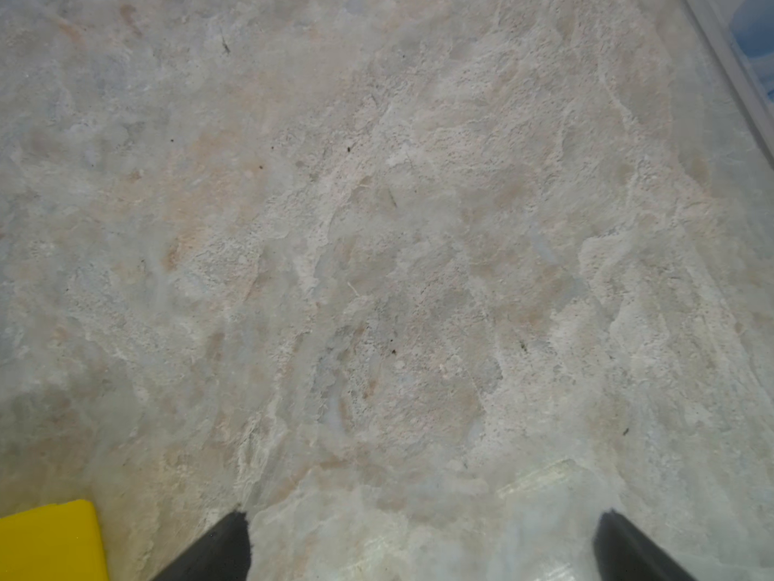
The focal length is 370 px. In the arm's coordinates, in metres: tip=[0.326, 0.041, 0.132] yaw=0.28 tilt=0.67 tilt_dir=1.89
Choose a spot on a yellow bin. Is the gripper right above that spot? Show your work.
Yellow bin: at (17, 572)
Going straight down, the gripper lands at: (431, 461)
Error right in the picture ≈ -0.180 m
Error up in the picture ≈ -0.037 m
Picture right, in the arm's axes = (cos(yaw), sin(yaw)) = (cos(0.28), sin(0.28)) = (0.961, 0.276)
Picture up, in the arm's axes = (-sin(yaw), cos(yaw)) = (-0.276, 0.961)
Move = error right · picture right + error up · picture up = -0.180 · (0.961, 0.276) + (-0.037) · (-0.276, 0.961) = (-0.163, -0.085) m
New position = tip + move = (0.326, 0.041) + (-0.163, -0.085) = (0.163, -0.044) m
Length of the move = √((-0.163)² + (-0.085)²) = 0.184 m
Lined up (within 0.02 m)? 0.184 ≥ 0.02, so no
